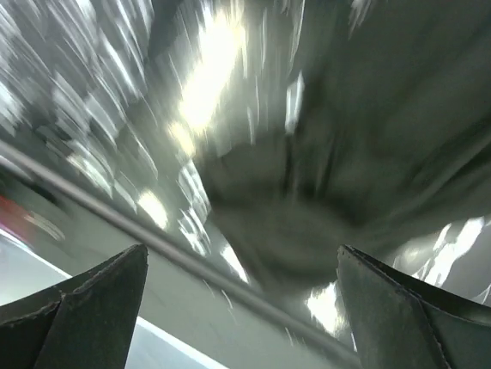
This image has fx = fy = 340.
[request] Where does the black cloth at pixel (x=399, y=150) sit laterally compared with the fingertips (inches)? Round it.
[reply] 5 right
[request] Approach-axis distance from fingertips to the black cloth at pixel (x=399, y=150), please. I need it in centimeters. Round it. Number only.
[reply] 11
